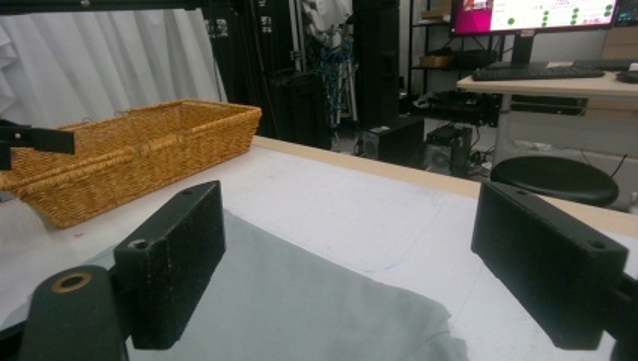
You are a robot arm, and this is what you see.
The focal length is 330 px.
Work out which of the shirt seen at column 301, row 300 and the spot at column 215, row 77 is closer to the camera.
the shirt seen at column 301, row 300
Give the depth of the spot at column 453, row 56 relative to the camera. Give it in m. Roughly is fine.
2.76 metres
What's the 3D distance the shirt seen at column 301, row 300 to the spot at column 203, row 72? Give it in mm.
1949 millimetres
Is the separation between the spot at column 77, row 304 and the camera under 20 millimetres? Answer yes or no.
no
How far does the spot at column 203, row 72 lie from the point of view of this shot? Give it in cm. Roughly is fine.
196 centimetres
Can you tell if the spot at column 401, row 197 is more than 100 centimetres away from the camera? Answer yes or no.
no
